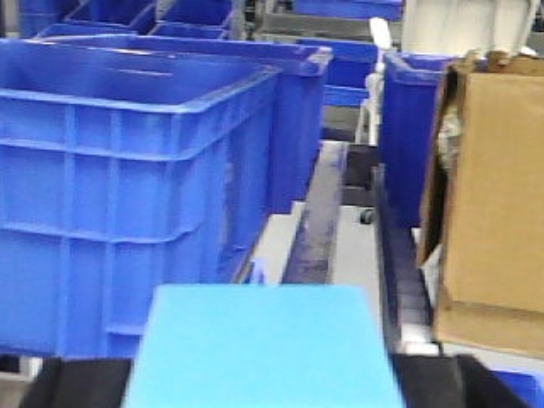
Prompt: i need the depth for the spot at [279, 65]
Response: Maybe 87.0 centimetres.

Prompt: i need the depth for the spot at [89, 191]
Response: Maybe 47.2 centimetres.

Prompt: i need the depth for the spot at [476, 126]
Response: Maybe 55.8 centimetres.

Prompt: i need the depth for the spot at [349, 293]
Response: Maybe 11.5 centimetres.

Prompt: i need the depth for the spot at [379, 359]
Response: Maybe 9.7 centimetres.

